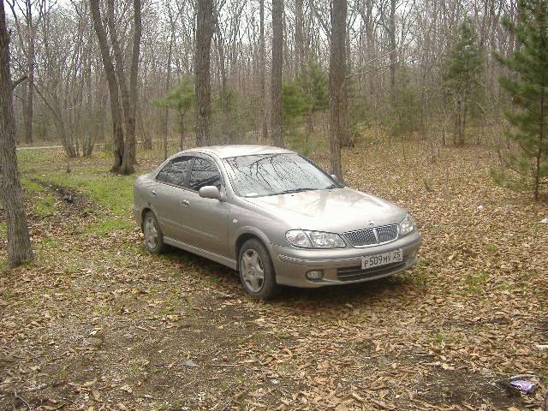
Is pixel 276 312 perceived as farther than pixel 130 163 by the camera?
No

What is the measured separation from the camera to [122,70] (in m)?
19.3

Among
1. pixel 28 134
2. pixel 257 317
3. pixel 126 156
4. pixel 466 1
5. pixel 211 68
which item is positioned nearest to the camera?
pixel 257 317

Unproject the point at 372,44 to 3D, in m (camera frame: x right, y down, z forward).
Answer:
(6.57, -10.81, 36.47)

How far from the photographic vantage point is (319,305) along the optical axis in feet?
18.4

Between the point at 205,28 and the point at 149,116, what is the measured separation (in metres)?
28.0

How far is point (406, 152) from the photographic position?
855 inches

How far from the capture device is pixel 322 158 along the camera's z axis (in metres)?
22.2

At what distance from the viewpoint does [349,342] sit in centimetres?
467

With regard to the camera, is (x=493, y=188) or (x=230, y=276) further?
(x=493, y=188)

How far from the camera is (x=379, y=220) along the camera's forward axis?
18.5ft

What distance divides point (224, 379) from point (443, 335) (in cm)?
193

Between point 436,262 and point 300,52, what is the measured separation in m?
31.6

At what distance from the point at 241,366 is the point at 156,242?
394cm

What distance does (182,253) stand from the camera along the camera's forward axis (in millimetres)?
7996

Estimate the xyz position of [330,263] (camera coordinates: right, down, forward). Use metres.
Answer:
(0.55, 0.55, 5.22)

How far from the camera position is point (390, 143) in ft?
79.3

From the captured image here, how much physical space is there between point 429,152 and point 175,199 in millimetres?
14504

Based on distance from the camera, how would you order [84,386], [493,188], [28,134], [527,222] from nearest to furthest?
[84,386] < [527,222] < [493,188] < [28,134]

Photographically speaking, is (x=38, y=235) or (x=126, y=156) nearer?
(x=38, y=235)

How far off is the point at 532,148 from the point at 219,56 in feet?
90.5

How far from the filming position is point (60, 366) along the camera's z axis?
14.4 feet

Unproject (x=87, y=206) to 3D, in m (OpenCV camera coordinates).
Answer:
(-4.34, 0.03, 12.70)
